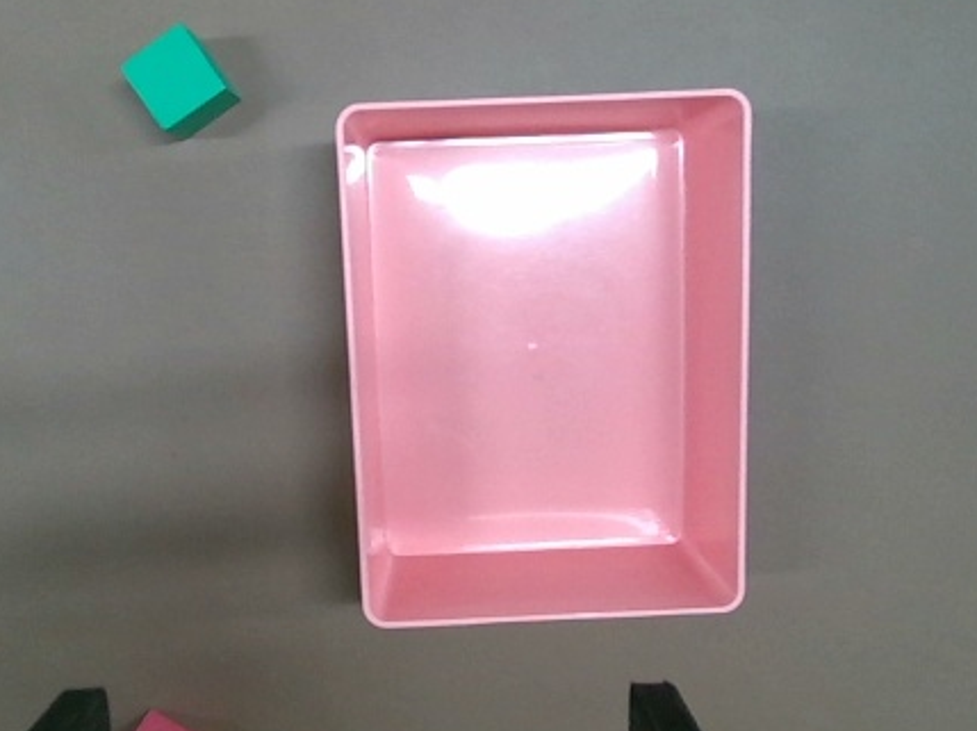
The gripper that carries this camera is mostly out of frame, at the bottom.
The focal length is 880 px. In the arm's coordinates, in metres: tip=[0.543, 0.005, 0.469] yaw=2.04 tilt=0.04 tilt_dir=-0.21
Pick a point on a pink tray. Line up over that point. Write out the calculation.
Pink tray: at (358, 376)
Going straight down, the gripper lands at: (423, 365)
Error right in the picture ≈ -0.040 m
Error up in the picture ≈ 0.002 m
Picture right, in the arm's axes = (cos(yaw), sin(yaw)) = (cos(2.04), sin(2.04)) = (-0.452, 0.892)
Picture up, in the arm's axes = (-sin(yaw), cos(yaw)) = (-0.892, -0.452)
Move = error right × picture right + error up × picture up = -0.040 × (-0.452, 0.892) + 0.002 × (-0.892, -0.452) = (0.016, -0.037) m
New position = tip + move = (0.543, 0.005) + (0.016, -0.037) = (0.559, -0.032) m
Distance to move = √(0.016² + (-0.037)²) = 0.040 m
Lined up to begin with (within 0.02 m)? 0.040 ≥ 0.02, so no
